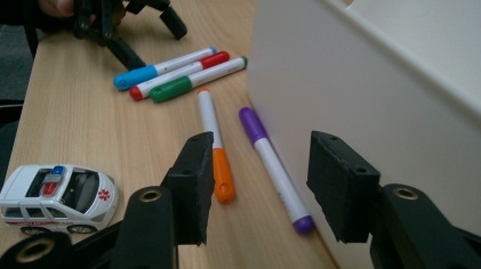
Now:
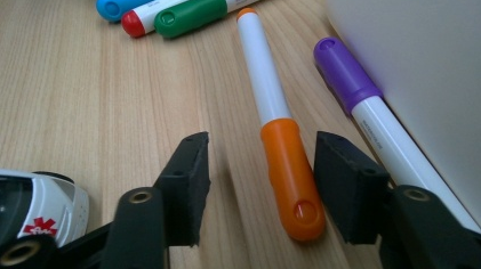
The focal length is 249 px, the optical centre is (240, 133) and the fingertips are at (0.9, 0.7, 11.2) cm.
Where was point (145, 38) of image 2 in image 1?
[142, 101]
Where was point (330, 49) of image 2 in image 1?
[246, 112]
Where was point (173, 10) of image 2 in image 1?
[161, 87]
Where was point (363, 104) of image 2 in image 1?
[259, 141]
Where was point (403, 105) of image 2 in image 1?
[278, 142]
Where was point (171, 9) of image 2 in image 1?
[160, 86]
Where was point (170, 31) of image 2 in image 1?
[158, 98]
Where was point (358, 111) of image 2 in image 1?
[256, 144]
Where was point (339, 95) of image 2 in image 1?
[249, 136]
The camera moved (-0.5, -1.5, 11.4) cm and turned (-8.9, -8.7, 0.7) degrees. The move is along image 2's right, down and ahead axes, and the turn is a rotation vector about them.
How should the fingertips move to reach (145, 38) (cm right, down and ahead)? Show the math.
Match in image 1: (142, 101)
Lens distortion: small
With the camera's turn undone = (142, 101) rotated by (8.9, 8.7, -0.7) degrees = (181, 64)
Disparity in x = 181 − 145 = 36 px
Pixels from centre = 181 − 240 = -59 px
Depth = (focal length × move right − pixels from centre × move ahead) / disparity = (249 × (-0.5) − (-59) × 11.4) / 36 = (-124.5 − (-672.6)) / 36 = 548.1 / 36 = 15.2 cm
Right of the camera = (x − centre x) × depth / focal length = (145 − 240) × 15.2 / 249 = -5.8 cm
Down from the camera = (y − centre y) × depth / focal length = (38 − 133) × 15.2 / 249 = -5.8 cm
From the fingertips = (right, down, depth) − fingertips = (-5.8, -5.8, 15.2) − (0.9, 0.7, 11.2) = (-6.7, -6.5, 4.0) cm
If I closed now, would that point be between the fingertips? no
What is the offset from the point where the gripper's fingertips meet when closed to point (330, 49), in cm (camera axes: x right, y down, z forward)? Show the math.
Match in image 1: (246, 112)
Lens distortion: small
With the camera's turn undone = (246, 112) rotated by (8.9, 8.7, -0.7) degrees = (284, 71)
Disparity in x = 284 − 330 = -46 px
Pixels from centre = 284 − 240 = 44 px
Depth = (focal length × move right − pixels from centre × move ahead) / disparity = (249 × (-0.5) − 44 × 11.4) / (-46) = (-124.5 − 501.6) / (-46) = -626.1 / (-46) = 13.6 cm
Right of the camera = (x − centre x) × depth / focal length = (330 − 240) × 13.6 / 249 = 4.9 cm
Down from the camera = (y − centre y) × depth / focal length = (49 − 133) × 13.6 / 249 = -4.6 cm
From the fingertips = (right, down, depth) − fingertips = (4.9, -4.6, 13.6) − (0.9, 0.7, 11.2) = (4.0, -5.3, 2.4) cm
If I closed now, would that point be between the fingertips? no
